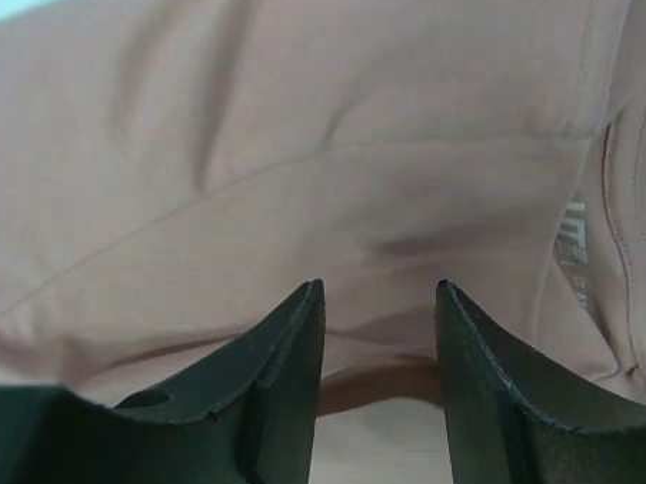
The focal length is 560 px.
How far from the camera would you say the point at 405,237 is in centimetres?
16.4

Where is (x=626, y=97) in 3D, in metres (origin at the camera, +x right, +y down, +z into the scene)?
(0.085, -0.040, 0.148)

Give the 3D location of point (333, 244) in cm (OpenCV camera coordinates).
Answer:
(0.4, 0.1, 17.2)

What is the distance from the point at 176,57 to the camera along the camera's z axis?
15.6 cm

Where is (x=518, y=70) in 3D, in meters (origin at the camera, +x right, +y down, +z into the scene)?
(0.044, -0.039, 0.122)

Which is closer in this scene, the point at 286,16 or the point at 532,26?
the point at 532,26

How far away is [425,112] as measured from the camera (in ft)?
0.439

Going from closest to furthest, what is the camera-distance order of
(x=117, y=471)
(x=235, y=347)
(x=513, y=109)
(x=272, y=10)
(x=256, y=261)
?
(x=117, y=471) → (x=235, y=347) → (x=513, y=109) → (x=272, y=10) → (x=256, y=261)

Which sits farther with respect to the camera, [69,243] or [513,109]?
[69,243]

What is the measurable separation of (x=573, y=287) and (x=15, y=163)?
173mm

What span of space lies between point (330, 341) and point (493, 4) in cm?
11.5

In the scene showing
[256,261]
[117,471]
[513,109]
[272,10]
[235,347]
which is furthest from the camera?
[256,261]

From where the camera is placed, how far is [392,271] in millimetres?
175

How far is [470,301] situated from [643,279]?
0.222 ft

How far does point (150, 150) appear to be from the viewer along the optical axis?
0.165 m

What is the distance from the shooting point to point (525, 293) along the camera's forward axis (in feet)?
0.547

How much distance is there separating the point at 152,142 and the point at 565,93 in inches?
4.38

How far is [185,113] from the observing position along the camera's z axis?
0.159 metres

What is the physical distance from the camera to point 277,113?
15.2 centimetres

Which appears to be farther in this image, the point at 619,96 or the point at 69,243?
the point at 69,243

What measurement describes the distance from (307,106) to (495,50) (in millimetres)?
50

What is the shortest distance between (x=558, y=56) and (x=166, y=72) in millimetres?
102

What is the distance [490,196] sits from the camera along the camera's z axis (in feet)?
0.464
